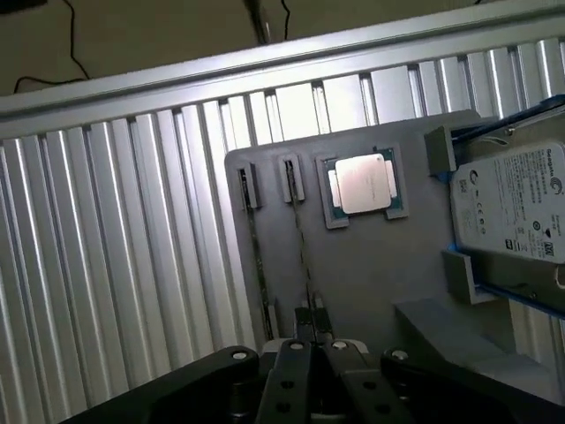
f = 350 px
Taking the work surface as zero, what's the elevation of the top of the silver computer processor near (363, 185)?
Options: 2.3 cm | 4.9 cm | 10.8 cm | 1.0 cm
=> 2.3 cm
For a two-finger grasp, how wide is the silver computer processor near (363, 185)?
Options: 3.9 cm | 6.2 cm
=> 3.9 cm
